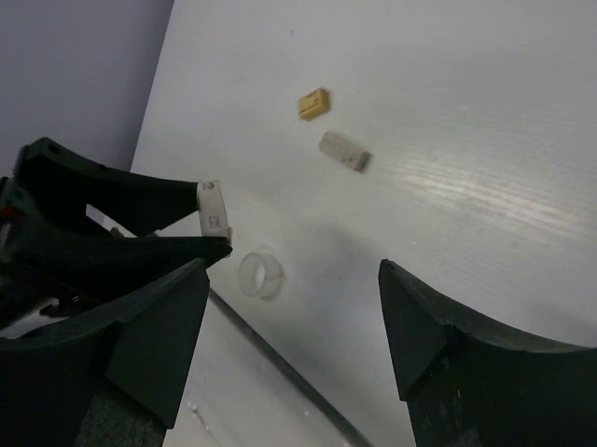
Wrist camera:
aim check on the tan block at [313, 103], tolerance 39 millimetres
Nope.
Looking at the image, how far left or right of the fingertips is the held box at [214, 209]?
Left: 63 millimetres.
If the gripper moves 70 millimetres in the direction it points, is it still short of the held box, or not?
Yep.
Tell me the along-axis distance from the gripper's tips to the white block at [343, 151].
188 millimetres.
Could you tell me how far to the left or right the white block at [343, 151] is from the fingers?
Right: 39 millimetres.
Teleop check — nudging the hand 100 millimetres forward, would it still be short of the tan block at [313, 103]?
Yep.
